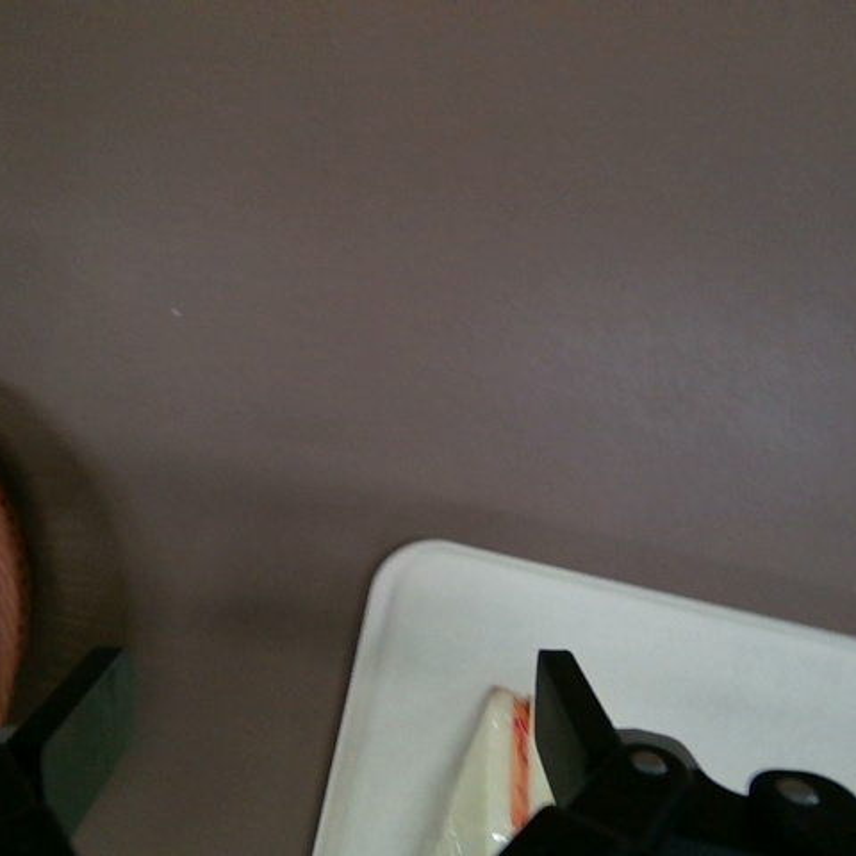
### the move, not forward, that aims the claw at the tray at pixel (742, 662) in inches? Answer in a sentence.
It needs 7.4 in right and 3.4 in down.

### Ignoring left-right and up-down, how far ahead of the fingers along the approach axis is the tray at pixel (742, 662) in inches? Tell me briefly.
About 6.4 in.

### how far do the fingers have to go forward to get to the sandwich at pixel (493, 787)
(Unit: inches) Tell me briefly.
Around 6.3 in forward.

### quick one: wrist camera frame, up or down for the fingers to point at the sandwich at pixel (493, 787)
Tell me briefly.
Direction: down.

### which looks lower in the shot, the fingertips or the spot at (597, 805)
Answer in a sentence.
The spot at (597, 805) is lower in the shot.

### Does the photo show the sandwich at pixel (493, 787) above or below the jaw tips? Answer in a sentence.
The sandwich at pixel (493, 787) appears below the jaw tips in the photo.

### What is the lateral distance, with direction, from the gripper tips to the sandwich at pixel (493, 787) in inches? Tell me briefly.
2.6 in right, approximately.

